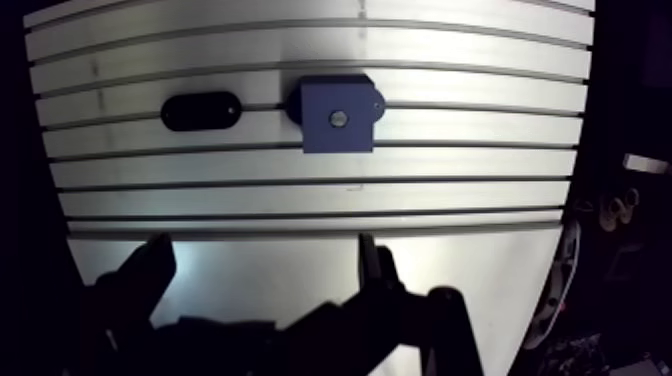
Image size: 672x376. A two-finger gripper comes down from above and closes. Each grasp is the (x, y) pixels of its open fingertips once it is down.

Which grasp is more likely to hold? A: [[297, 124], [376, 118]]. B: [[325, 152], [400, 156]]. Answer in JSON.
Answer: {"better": "A", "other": "finger_hits_object"}

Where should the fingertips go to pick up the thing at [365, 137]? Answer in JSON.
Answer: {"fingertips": [[295, 112], [377, 111]]}

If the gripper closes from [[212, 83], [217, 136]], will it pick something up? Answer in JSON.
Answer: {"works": true}

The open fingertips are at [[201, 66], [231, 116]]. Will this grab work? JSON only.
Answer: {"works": false, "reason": "finger_hits_object"}

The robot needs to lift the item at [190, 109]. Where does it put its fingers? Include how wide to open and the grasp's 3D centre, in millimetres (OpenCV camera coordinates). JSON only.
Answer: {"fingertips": [[199, 85], [202, 134]], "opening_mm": 63, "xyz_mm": [-161, -108, 444]}

